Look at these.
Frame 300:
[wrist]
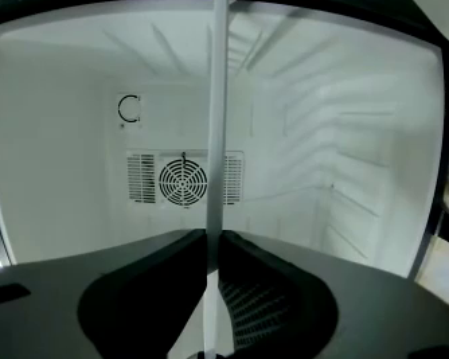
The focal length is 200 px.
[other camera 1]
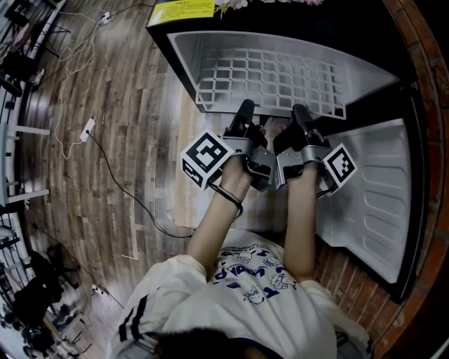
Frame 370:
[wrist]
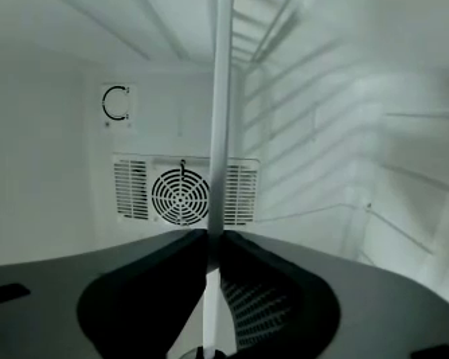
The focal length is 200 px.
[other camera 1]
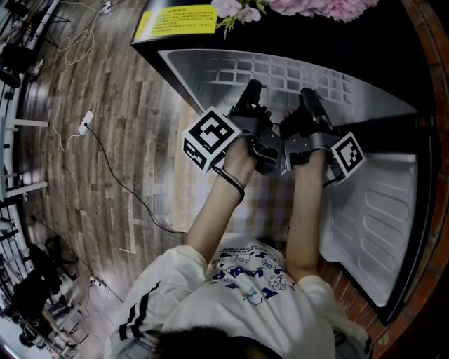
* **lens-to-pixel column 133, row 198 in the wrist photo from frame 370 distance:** 0.29m
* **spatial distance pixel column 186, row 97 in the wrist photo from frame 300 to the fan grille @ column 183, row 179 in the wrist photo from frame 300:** 0.12m
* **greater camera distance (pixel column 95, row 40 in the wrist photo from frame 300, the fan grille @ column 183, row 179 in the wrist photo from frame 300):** the fan grille @ column 183, row 179 in the wrist photo from frame 300
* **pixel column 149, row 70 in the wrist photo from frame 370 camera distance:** 0.23m
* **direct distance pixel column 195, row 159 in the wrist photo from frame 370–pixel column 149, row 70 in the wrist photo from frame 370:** 0.13m
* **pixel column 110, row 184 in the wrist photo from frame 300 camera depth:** 0.30m
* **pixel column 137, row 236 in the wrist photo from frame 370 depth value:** 0.30m
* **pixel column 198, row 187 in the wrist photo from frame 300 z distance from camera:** 0.30m
